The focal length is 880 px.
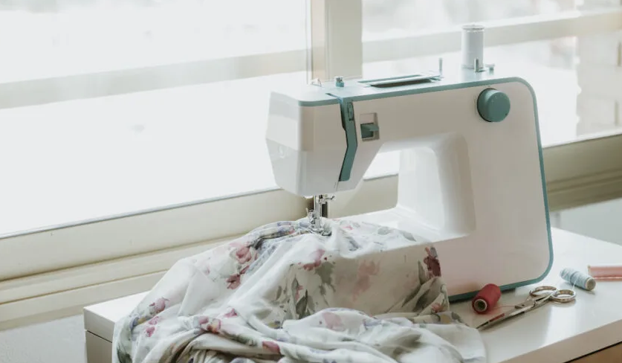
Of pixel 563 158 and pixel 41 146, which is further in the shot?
pixel 563 158

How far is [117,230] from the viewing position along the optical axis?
1.67 meters

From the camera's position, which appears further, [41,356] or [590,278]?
[41,356]

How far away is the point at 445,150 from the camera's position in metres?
1.31

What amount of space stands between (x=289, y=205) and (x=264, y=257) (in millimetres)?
619

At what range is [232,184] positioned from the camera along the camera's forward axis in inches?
71.7

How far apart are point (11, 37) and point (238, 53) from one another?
0.44 m

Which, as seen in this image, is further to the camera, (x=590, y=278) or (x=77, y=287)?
(x=77, y=287)

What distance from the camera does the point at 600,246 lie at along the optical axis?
5.02 ft

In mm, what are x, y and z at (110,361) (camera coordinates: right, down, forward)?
(-290, 261, 1273)

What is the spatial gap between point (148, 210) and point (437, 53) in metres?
0.76

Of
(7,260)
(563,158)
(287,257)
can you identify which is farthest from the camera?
(563,158)

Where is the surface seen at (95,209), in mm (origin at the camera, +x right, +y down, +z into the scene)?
(-412, 53, 1684)

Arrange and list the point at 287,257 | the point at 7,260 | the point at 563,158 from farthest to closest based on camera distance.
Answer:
1. the point at 563,158
2. the point at 7,260
3. the point at 287,257

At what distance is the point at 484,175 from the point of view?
1.32 metres

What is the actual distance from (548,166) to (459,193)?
0.94 meters

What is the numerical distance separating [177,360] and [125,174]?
0.71 meters

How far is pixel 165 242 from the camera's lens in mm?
1720

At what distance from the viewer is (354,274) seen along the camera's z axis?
1202 millimetres

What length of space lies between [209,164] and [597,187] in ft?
3.39

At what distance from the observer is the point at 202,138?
5.85ft

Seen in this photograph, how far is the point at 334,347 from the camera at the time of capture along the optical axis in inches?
41.7

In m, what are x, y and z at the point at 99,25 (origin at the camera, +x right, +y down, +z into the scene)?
(-0.39, -0.29, 1.64)
